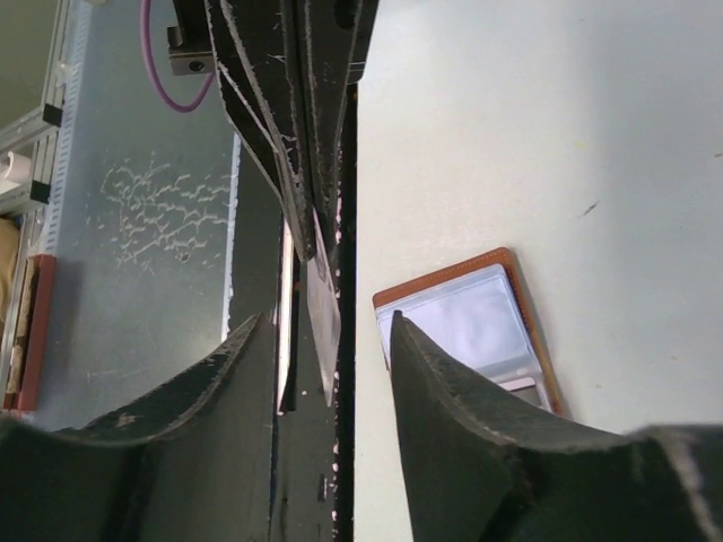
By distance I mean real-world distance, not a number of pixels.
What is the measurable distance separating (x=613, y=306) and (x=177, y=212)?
1.363 feet

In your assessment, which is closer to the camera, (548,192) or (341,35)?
(341,35)

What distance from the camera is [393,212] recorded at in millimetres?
377

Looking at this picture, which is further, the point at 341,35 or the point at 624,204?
the point at 624,204

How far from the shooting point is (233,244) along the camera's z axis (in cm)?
45.4

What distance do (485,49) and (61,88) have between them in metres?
0.677

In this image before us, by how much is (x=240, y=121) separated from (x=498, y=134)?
214 mm

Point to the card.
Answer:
[324,322]

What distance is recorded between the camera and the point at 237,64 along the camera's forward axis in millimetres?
173

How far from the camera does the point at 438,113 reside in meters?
0.373

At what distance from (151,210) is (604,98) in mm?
450

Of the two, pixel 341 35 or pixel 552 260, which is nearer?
pixel 341 35

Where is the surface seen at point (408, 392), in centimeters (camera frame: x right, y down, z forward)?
(0.9, 2.4, 9.8)

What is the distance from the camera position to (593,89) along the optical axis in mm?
318

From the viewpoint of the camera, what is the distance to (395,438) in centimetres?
34.1

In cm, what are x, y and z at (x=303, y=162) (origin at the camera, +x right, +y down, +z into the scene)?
(-1.9, -3.5, 15.7)

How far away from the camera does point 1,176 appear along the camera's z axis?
0.745 m

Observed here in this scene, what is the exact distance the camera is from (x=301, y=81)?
14.9 centimetres
